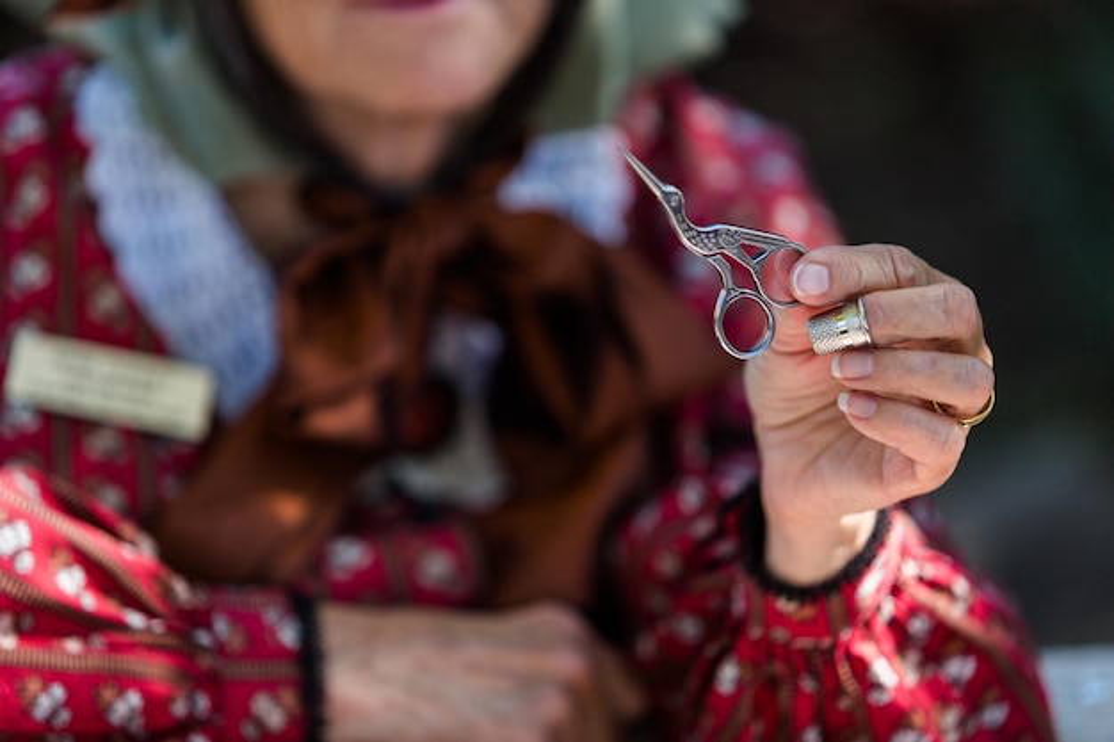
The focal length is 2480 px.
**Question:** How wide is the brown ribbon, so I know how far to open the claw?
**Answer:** 11.6 inches

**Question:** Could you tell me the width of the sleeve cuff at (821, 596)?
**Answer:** 2.8 inches

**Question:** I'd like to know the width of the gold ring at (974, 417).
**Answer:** 0.8 inches

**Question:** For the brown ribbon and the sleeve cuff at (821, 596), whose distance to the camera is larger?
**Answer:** The brown ribbon

